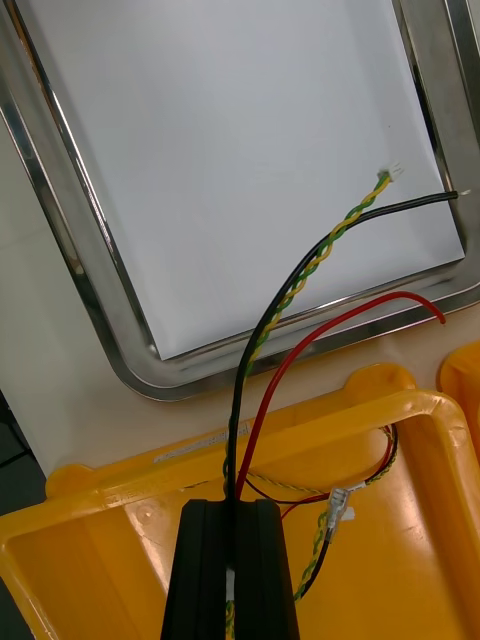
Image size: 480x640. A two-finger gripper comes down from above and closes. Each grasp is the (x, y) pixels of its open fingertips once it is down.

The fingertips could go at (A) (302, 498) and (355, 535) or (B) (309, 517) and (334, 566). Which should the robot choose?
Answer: A

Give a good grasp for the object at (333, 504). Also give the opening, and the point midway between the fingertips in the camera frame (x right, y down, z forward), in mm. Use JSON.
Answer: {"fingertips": [[290, 514], [355, 548]], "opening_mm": 58, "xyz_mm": [70, 162, 301]}

